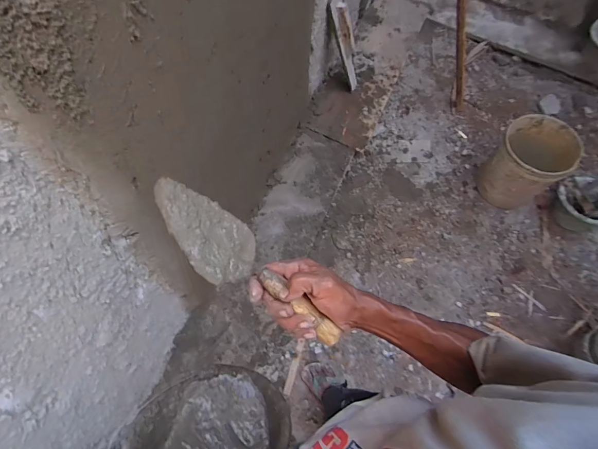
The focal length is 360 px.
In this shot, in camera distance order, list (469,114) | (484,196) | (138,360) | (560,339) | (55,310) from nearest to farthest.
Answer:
1. (55,310)
2. (138,360)
3. (560,339)
4. (484,196)
5. (469,114)

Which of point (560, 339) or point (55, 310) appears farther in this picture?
point (560, 339)

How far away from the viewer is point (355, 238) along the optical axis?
1759mm

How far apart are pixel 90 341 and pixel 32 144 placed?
0.539 meters

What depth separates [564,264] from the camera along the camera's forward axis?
173.9 cm

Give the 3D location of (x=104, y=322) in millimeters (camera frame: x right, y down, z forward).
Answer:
(-478, 240, 873)

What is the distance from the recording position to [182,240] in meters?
0.437

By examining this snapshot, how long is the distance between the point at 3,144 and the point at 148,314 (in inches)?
29.46

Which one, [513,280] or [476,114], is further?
[476,114]

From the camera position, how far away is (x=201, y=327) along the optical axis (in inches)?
56.98

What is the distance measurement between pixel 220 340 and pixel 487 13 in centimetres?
249.9

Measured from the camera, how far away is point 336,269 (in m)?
1.686

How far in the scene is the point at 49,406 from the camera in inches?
31.60

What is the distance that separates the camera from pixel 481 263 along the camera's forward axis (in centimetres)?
176.7

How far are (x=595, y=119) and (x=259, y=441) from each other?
2.484 metres

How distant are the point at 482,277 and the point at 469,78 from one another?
1.345 metres

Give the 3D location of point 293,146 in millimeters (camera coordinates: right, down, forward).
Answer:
(-27, -390, 1781)

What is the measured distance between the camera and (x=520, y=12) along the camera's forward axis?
225.0 cm

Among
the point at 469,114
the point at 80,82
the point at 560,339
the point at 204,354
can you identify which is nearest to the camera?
the point at 80,82

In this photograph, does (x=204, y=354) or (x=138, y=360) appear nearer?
(x=138, y=360)

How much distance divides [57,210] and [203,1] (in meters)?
0.488

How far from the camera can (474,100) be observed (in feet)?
7.501

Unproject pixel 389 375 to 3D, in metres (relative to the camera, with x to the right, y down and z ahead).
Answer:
(0.376, 0.629, 1.482)
